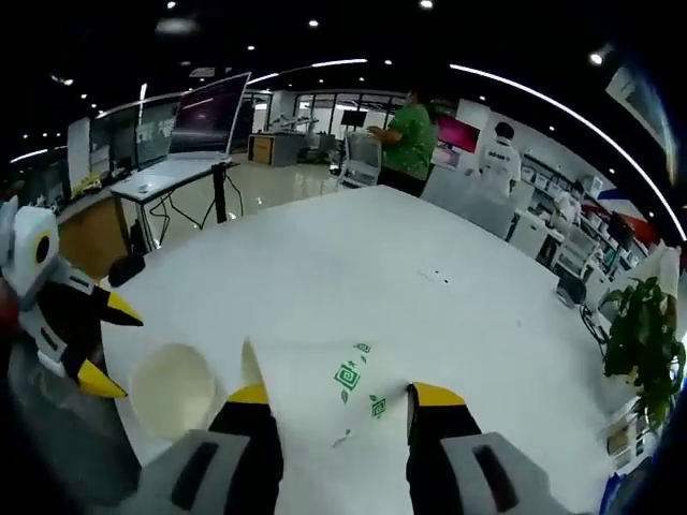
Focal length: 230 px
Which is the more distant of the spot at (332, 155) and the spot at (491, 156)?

the spot at (332, 155)

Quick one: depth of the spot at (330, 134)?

roughly 13.6 feet

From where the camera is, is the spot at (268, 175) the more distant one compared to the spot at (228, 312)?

yes

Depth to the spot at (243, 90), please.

roughly 1.2 feet

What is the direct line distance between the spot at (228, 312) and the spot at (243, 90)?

roughly 1.7 feet

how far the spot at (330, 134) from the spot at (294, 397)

roughly 16.6 feet

